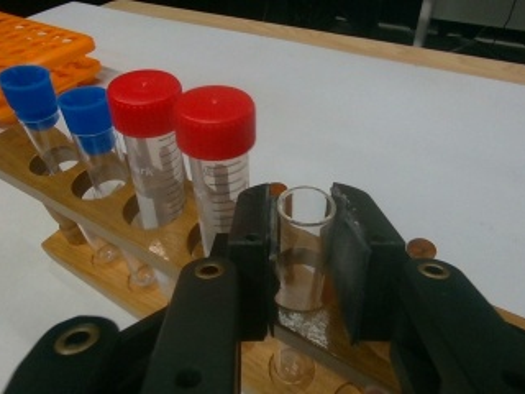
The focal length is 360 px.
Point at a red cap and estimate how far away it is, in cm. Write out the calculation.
Position in the image: (214, 109)
Edge pixels: (174, 123), (255, 123)
Size in the image = 255 - 174 = 81 px
Actual size ≈ 2.0 cm
Depth = focal length × actual size / size in the image = 360 × 2.0 / 81 = 8.9 cm
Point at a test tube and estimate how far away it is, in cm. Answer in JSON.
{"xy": [143, 92], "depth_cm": 9.6}
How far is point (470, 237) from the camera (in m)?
0.22
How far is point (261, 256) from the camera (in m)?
0.07
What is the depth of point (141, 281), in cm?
17.9
